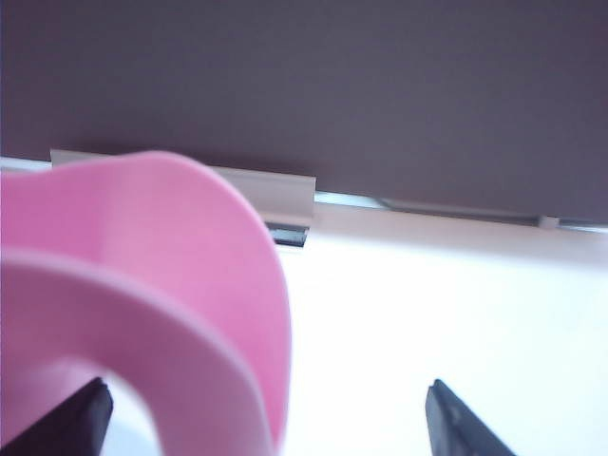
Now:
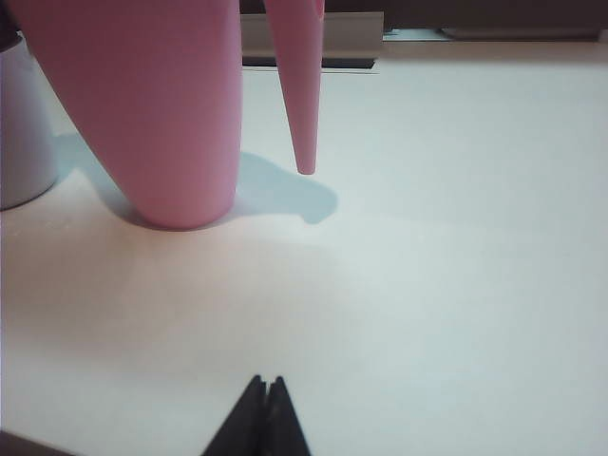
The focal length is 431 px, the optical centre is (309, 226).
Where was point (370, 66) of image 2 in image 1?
[302, 244]
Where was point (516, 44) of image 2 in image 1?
[454, 221]
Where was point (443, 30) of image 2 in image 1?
[377, 199]
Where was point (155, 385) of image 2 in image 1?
out of view
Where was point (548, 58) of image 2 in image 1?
[494, 247]
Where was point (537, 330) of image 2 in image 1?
out of view
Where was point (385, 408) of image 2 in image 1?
out of view
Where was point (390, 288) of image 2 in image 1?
out of view
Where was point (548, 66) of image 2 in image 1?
[498, 259]
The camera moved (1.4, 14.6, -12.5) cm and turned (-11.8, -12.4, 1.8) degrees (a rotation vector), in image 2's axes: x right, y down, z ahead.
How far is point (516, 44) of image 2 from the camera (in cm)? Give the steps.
Same point in image 1: (454, 221)
Lens distortion: small
Corrected for the turn = (454, 221) rotated by (11.8, 12.4, -1.8) degrees = (572, 118)
Shift in y = 118 - 44 = 74 px
Pixels from centre = 118 - 226 = -108 px
Depth = (focal length × move down - pixels from centre × move ahead) / shift = (431 × 14.6 - (-108) × (-12.5)) / 74 = (6292.6 - 1350) / 74 = 4942.6 / 74 = 66.8 cm
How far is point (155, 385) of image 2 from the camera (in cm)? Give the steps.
Same point in image 1: out of view, so can't triangulate
Depth ≈ 24.0 cm
